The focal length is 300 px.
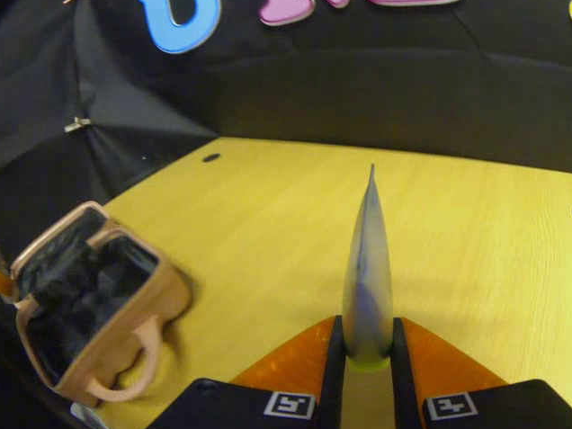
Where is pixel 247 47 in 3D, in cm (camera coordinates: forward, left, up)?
(50.9, 10.6, 38.7)

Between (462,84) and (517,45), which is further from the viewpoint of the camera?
(462,84)

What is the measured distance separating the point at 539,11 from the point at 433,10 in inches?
6.43

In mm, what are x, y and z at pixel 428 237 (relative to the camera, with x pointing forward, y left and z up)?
(328, -177, -36)

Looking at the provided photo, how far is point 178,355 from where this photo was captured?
28.4cm

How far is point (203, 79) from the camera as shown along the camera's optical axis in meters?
0.662

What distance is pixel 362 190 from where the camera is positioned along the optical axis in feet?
1.515

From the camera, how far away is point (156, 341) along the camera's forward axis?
10.40 inches

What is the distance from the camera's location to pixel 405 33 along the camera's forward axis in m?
0.330

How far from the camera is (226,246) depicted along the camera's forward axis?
0.440 metres

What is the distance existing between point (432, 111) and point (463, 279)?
32.9 cm

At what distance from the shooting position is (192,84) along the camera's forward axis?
0.700 m

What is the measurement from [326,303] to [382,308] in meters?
0.204

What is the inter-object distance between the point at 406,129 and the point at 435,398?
1.691ft

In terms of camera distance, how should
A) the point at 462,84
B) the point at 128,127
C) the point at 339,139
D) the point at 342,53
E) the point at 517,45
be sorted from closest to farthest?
the point at 517,45, the point at 462,84, the point at 342,53, the point at 339,139, the point at 128,127

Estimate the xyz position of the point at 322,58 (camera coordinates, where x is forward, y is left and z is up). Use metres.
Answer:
(0.446, -0.048, 0.317)

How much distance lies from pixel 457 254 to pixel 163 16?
85.0 cm

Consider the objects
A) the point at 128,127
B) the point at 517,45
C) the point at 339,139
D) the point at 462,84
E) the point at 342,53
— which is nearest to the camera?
the point at 517,45

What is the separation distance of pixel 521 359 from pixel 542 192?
313mm

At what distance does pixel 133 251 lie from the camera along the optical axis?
0.390 m

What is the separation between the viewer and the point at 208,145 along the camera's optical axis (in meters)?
0.923

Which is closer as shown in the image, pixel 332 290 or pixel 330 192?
pixel 332 290

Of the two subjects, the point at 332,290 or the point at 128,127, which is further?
the point at 128,127
